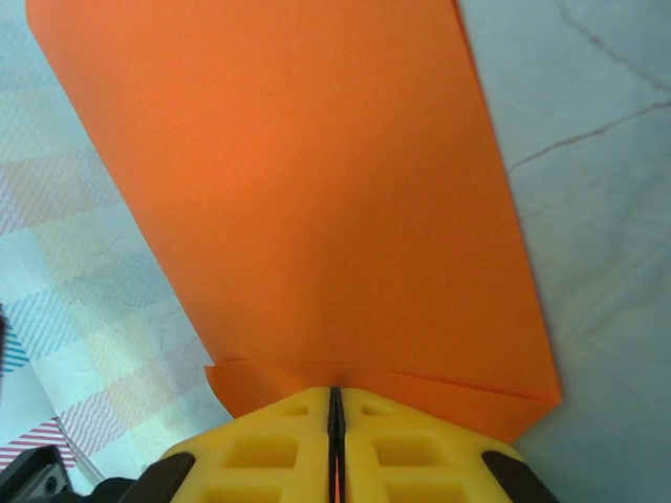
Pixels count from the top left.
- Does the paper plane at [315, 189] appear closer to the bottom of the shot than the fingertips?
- no
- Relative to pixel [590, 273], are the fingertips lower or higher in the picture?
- lower
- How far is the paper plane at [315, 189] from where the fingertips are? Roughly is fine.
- 2 in
